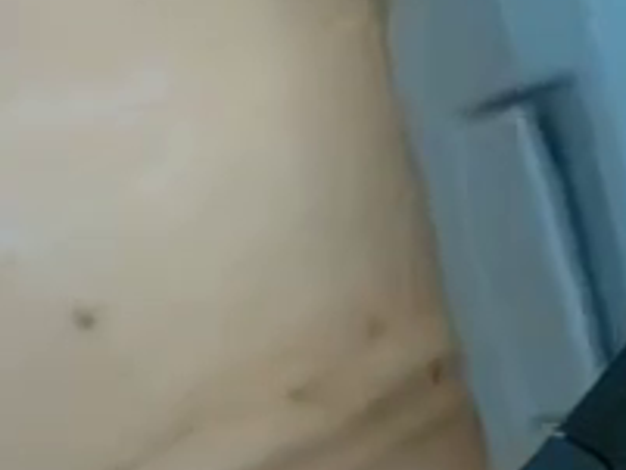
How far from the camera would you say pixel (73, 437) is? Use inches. The depth of pixel (73, 437) is 6.0 in.
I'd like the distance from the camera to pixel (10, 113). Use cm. In this image, the depth of pixel (10, 113) is roughly 15.2 cm.
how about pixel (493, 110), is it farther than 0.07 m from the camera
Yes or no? yes
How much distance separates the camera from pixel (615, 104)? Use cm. The camera sees pixel (615, 104) at a depth of 13.4 cm.
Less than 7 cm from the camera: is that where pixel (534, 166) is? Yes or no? no
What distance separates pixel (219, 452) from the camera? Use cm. The camera is separated from pixel (219, 452) by 15.7 cm.
